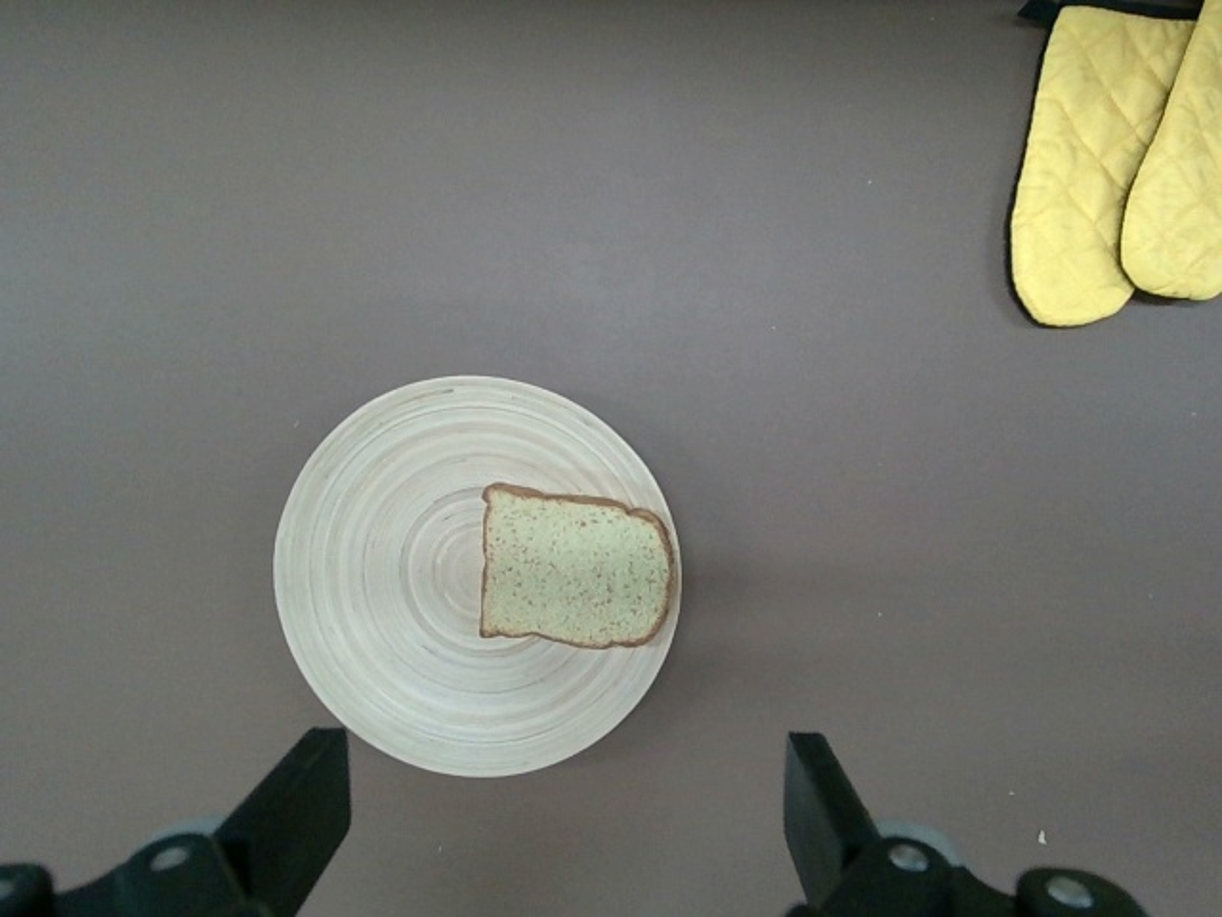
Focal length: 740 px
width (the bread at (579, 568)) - 14.2 cm
